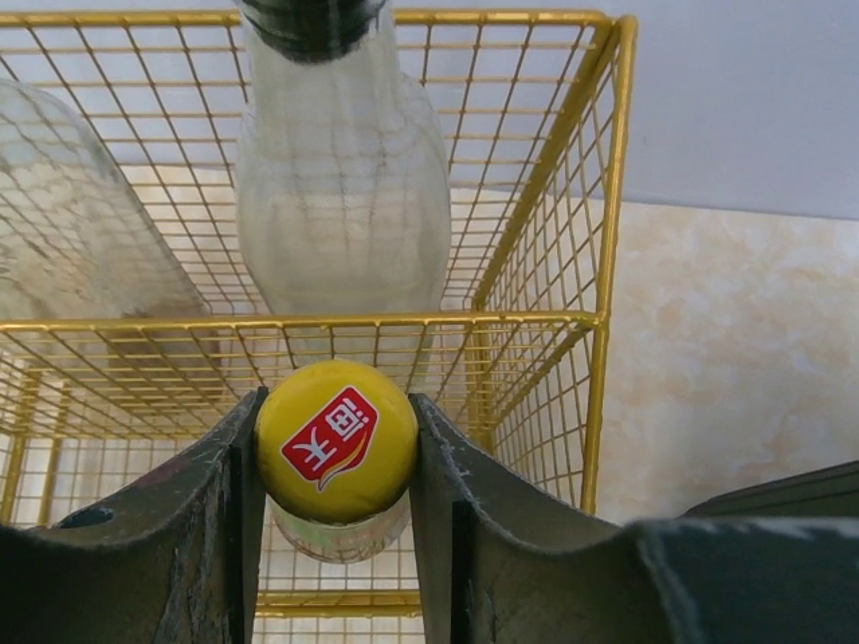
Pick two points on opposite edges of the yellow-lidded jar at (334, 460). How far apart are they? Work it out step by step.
True size ≈ 3.0 cm
Edges: (259, 460), (415, 460)
Size in pixels = 415 - 259 = 156 px
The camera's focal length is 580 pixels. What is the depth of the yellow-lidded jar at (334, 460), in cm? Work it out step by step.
Depth = focal length · true size / size in pixels = 580 · 3.0 / 156 = 11.2 cm
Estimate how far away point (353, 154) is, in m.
0.12
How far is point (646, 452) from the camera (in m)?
0.34
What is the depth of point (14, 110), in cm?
13.6
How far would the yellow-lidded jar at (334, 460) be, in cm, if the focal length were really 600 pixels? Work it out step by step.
Depth = focal length · true size / size in pixels = 600 · 3.0 / 156 = 11.5 cm
